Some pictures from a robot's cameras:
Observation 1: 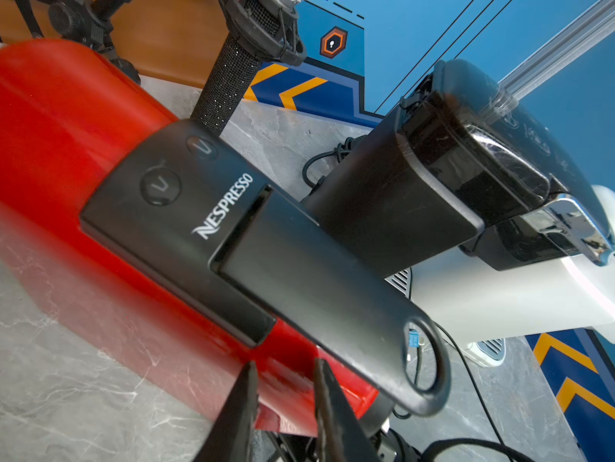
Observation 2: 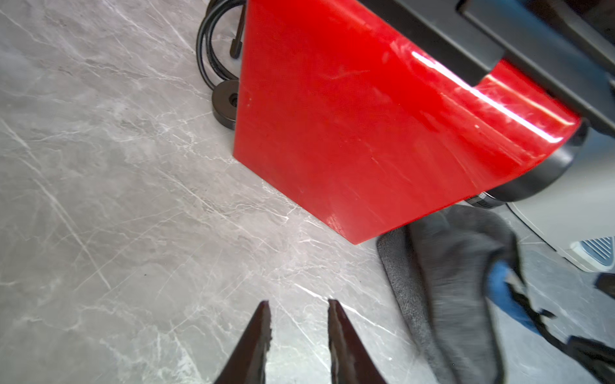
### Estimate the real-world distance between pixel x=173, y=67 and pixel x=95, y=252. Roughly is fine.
Roughly 8 in in a straight line.

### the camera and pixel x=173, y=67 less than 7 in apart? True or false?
False.

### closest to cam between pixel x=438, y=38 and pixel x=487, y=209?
It's pixel x=438, y=38.

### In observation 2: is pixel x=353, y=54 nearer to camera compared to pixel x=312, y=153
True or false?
True.

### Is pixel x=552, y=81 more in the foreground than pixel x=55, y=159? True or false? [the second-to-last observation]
False.

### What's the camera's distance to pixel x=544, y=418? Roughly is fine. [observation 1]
About 19 in from the camera.

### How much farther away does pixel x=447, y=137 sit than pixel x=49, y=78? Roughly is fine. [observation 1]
4 in.

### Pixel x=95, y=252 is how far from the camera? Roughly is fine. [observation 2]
It's about 7 in away.

